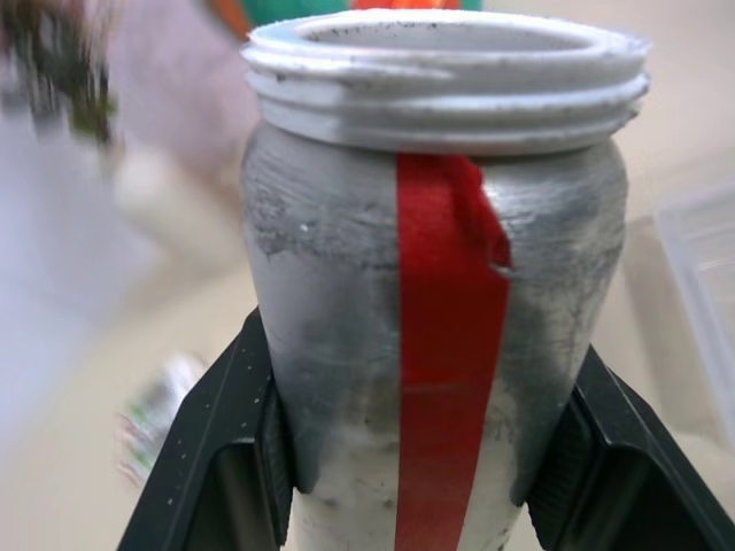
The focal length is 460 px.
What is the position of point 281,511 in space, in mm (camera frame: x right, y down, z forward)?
(-13, 35, 68)

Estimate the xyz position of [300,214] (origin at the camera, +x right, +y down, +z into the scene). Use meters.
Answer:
(-0.008, -0.007, 0.053)

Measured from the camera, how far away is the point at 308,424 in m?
0.062

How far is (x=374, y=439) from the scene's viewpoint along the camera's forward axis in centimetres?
5.8

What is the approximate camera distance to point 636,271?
0.226 meters

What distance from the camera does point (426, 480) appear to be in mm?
61

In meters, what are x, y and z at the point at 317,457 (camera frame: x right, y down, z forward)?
(-0.007, 0.026, 0.064)

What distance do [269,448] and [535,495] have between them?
0.043 m

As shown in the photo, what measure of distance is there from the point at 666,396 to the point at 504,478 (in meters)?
0.163

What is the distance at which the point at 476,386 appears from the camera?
0.054m

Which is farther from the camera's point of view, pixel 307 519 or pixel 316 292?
pixel 307 519

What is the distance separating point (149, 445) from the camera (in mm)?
398

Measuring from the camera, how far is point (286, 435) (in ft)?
0.223

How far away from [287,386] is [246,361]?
0.010m

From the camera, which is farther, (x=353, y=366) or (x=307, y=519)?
(x=307, y=519)

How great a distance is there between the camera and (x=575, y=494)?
6.1 centimetres

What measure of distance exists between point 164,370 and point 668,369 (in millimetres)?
435

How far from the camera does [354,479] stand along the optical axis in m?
0.063

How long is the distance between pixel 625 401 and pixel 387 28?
0.208 feet

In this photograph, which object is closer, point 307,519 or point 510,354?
point 510,354
